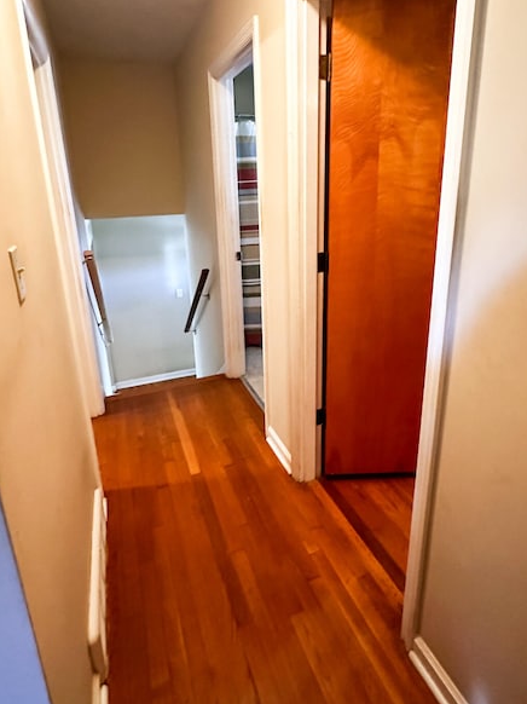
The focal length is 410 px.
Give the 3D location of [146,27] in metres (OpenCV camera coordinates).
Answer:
(-0.75, -2.11, 2.42)

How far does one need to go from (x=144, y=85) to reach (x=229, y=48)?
1.67 meters

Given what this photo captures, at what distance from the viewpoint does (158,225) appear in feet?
16.2

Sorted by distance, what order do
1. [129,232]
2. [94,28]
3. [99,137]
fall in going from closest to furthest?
[94,28] < [99,137] < [129,232]

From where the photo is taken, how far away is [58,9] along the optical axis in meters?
2.14

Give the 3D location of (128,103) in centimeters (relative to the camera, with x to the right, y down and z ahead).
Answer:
(-113, -210, 324)

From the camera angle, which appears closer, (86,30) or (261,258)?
(261,258)

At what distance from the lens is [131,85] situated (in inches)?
125

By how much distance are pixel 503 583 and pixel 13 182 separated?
1.47m

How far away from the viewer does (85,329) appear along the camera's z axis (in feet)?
8.19

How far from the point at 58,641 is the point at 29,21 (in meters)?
2.06

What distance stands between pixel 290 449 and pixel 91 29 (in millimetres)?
2867

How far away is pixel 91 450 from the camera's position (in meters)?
1.90

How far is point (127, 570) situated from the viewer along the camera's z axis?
1.71 meters

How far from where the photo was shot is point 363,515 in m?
1.91

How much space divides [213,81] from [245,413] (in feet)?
6.75

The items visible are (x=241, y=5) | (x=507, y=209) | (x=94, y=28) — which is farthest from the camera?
(x=94, y=28)

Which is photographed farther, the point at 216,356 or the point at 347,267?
the point at 216,356

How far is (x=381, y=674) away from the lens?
1357 millimetres

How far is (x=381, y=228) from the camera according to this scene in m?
1.65

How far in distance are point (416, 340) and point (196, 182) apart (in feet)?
7.34

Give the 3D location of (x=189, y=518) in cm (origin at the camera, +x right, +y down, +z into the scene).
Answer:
(-33, 71, 193)

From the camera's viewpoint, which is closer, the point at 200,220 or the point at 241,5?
the point at 241,5
